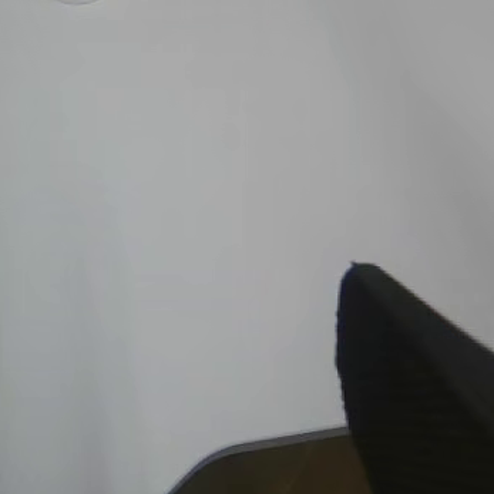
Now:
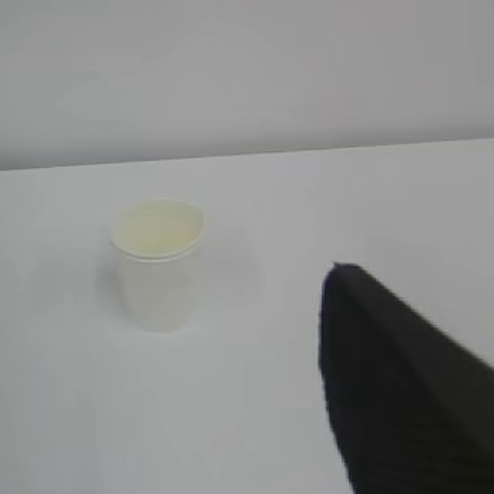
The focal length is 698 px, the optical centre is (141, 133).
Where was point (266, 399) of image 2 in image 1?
[181, 58]
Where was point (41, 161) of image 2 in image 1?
out of view
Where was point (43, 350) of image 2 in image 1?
out of view
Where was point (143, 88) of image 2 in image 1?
out of view
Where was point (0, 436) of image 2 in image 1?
out of view
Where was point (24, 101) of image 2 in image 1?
out of view
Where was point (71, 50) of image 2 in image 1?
out of view
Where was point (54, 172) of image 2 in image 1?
out of view
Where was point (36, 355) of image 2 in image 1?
out of view
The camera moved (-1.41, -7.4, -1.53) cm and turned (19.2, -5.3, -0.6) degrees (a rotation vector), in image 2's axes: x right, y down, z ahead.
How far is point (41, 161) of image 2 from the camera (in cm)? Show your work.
Same point in image 1: out of view, so can't triangulate
Depth ≈ 78.1 cm
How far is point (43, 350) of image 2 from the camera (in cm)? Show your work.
Same point in image 1: out of view, so can't triangulate
Depth ≈ 53.1 cm
